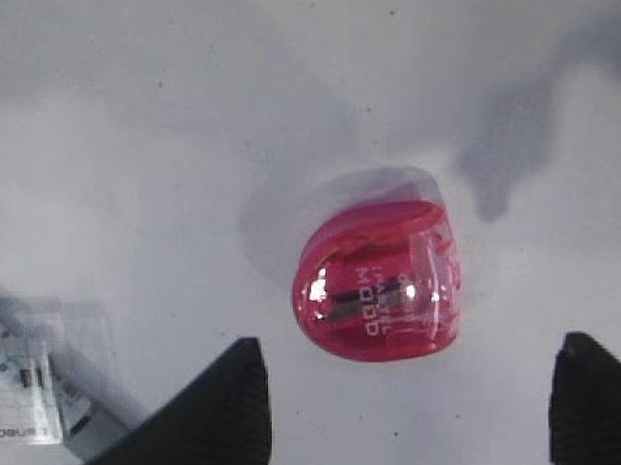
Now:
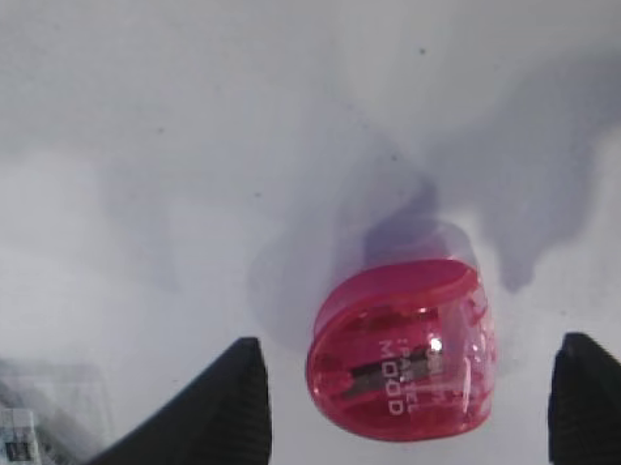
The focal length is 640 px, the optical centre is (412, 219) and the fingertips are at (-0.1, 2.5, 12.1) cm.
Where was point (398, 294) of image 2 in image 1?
[372, 229]
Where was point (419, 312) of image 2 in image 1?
[391, 244]
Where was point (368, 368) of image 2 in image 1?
[346, 296]
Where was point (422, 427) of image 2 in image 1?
[396, 348]
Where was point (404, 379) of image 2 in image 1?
[379, 303]
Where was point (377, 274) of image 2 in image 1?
[352, 212]
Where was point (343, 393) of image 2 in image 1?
[325, 318]
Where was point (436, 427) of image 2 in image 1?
[408, 348]
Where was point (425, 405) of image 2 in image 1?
[398, 328]
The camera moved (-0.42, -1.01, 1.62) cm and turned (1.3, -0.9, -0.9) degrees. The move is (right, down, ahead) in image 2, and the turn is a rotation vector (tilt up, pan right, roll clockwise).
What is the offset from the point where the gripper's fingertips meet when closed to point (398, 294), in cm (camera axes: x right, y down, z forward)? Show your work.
Match in image 1: (372, 229)
Lens distortion: small
With the camera's turn undone = (372, 229) rotated by (-1.3, 0.9, 0.9) degrees = (382, 243)
Parallax in y = 243 − 294 = -51 px
Pixels from centre = 243 − 219 = 24 px
Depth = (focal length × move down − pixels from centre × move ahead) ÷ parallax = (640 × (-1.01) − 24 × 1.62) ÷ (-51) = (-646.4 − 38.88) ÷ (-51) = -685.28 ÷ (-51) = 13.4 cm
Right of the camera = (x − centre x) × depth ÷ focal length = (398 − 412) × 13.4 ÷ 640 = -0.3 cm
Down from the camera = (y − centre y) × depth ÷ focal length = (294 − 219) × 13.4 ÷ 640 = 1.6 cm
From the fingertips = (right, down, depth) − fingertips = (-0.3, 1.6, 13.4) − (-0.1, 2.5, 12.1) = (-0.2, -0.9, 1.3) cm
Would closing now pinch that exact spot? no
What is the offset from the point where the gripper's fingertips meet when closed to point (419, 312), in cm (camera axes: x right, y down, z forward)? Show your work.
Match in image 1: (391, 244)
Lens distortion: small
With the camera's turn undone = (391, 244) rotated by (-1.3, 0.9, 0.9) degrees = (401, 258)
Parallax in y = 258 − 312 = -54 px
Pixels from centre = 258 − 219 = 39 px
Depth = (focal length × move down − pixels from centre × move ahead) ÷ parallax = (640 × (-1.01) − 39 × 1.62) ÷ (-54) = (-646.4 − 63.18) ÷ (-54) = -709.58 ÷ (-54) = 13.1 cm
Right of the camera = (x − centre x) × depth ÷ focal length = (419 − 412) × 13.1 ÷ 640 = 0.1 cm
Down from the camera = (y − centre y) × depth ÷ focal length = (312 − 219) × 13.1 ÷ 640 = 1.9 cm
From the fingertips = (right, down, depth) − fingertips = (0.1, 1.9, 13.1) − (-0.1, 2.5, 12.1) = (0.2, -0.6, 1.0) cm
Would closing now pinch that exact spot? maybe
